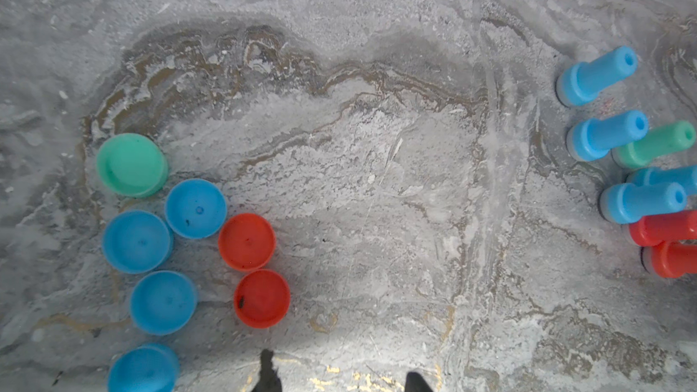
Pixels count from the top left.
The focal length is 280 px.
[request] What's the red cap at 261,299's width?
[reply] roughly 3 cm
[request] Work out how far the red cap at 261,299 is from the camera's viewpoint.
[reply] I'd estimate 14 cm.
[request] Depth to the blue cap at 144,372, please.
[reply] About 12 cm.
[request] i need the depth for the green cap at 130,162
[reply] It's roughly 13 cm from the lens.
